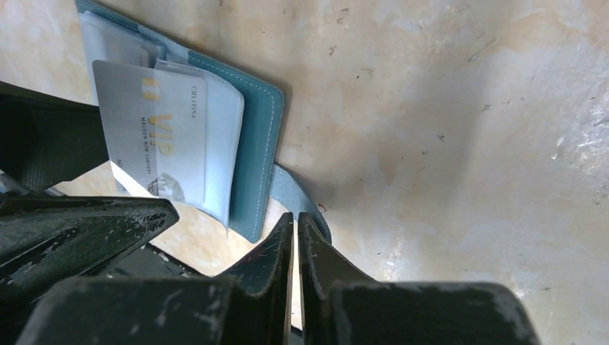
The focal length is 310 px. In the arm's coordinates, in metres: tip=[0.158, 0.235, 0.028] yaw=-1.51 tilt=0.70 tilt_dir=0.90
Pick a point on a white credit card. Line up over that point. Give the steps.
White credit card: pixel (153, 100)
Spot straight below the gripper: (314, 202)
Gap right in the picture ≈ -0.084 m
Gap up in the picture ≈ 0.048 m
Picture right, in the arm's axes = (cos(yaw), sin(yaw)) = (cos(-1.51), sin(-1.51)) = (0.061, -0.998)
Picture up, in the arm's axes = (-sin(yaw), cos(yaw)) = (0.998, 0.061)
Move = gap right × picture right + gap up × picture up = -0.084 × (0.061, -0.998) + 0.048 × (0.998, 0.061) = (0.043, 0.087) m
Target = tip + move = (0.158, 0.235) + (0.043, 0.087) = (0.201, 0.322) m
Length of the move = √(0.043² + 0.087²) = 0.097 m
Lined up to begin with (within 0.02 m)? 0.097 ≥ 0.02, so no
